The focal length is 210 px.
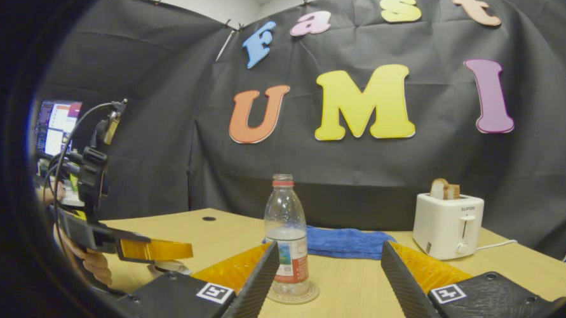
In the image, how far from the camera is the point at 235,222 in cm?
76.5

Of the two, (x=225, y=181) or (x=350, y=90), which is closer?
(x=350, y=90)

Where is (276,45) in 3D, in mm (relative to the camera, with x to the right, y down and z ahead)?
(-85, -766, 1058)

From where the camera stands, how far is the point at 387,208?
595mm

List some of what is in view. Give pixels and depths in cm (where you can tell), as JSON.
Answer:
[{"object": "screen", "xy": [54, 125]}, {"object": "bottle", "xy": [286, 239], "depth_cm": 26.4}, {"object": "white toaster", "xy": [448, 226], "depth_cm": 29.5}]

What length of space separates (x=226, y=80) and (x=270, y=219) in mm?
1270

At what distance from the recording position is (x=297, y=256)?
267 mm

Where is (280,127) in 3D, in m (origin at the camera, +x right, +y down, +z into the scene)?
(-0.014, -0.157, 0.894)

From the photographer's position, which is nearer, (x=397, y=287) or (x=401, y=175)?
(x=397, y=287)

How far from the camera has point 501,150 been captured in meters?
0.345

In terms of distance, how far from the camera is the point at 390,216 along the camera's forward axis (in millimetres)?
591

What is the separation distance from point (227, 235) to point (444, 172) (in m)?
0.723

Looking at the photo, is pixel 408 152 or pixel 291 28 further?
pixel 291 28

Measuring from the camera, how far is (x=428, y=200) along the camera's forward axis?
1.292ft

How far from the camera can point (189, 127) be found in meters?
1.271

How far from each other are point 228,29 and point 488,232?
91.12 inches

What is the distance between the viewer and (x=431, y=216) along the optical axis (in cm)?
36.0

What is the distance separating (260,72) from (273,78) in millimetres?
141
